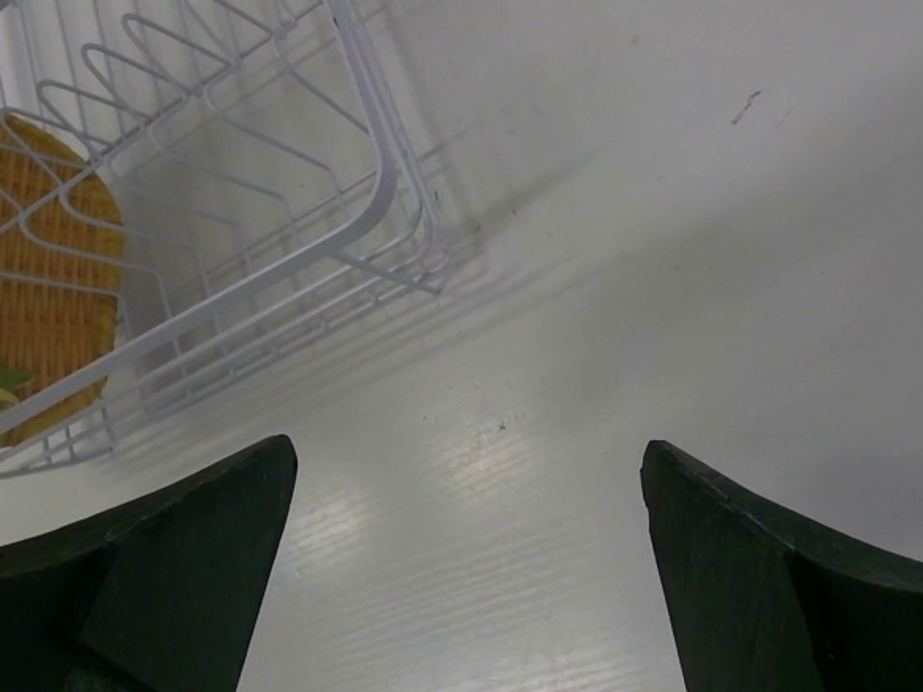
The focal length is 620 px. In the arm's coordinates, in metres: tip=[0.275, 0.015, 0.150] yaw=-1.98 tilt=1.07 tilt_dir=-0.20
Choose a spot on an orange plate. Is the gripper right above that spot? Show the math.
Orange plate: at (41, 301)
Where the gripper would land: (591, 465)
Error right in the image ≈ -0.262 m
Error up in the image ≈ 0.081 m
Image right, in the arm's axes = (cos(yaw), sin(yaw)) = (cos(-1.98), sin(-1.98)) = (-0.398, -0.917)
Image up, in the arm's axes = (-sin(yaw), cos(yaw)) = (0.917, -0.398)
Move = error right × image right + error up × image up = -0.262 × (-0.398, -0.917) + 0.081 × (0.917, -0.398) = (0.179, 0.208) m
New position = tip + move = (0.275, 0.015) + (0.179, 0.208) = (0.454, 0.223) m
Length of the move = √(0.179² + 0.208²) = 0.274 m
Lined up (within 0.02 m)? 0.274 ≥ 0.02, so no
